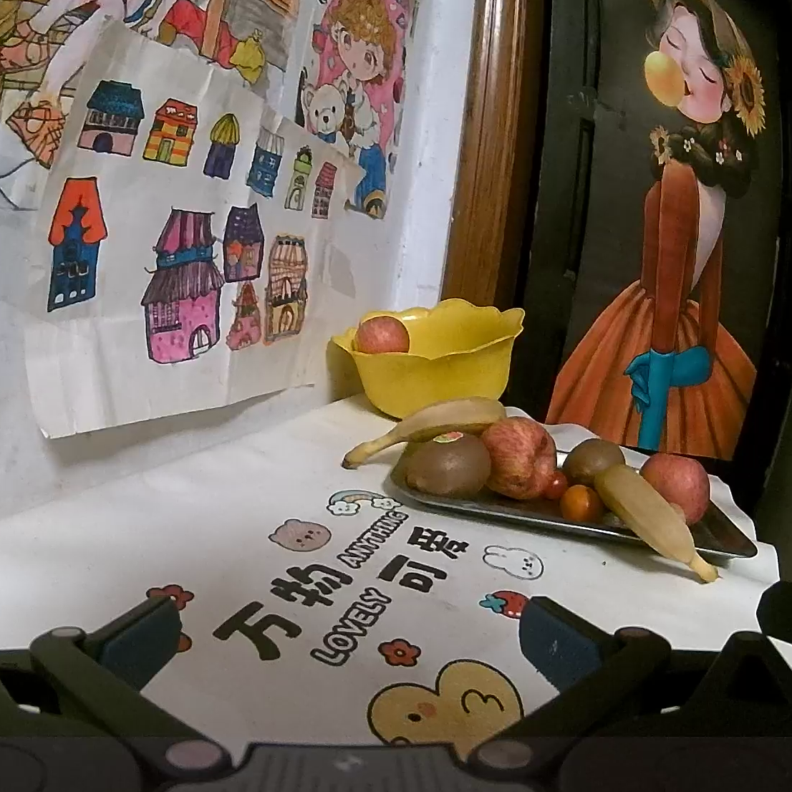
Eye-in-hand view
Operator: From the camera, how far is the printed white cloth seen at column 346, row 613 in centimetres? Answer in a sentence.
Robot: The printed white cloth seen at column 346, row 613 sits about 25.1 centimeters away.
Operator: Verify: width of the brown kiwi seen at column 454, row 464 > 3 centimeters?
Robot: Yes.
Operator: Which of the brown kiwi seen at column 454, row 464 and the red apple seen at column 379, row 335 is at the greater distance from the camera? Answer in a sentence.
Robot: The red apple is the farther one.
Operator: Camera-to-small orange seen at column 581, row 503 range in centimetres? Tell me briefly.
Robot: Depth: 36.9 centimeters.
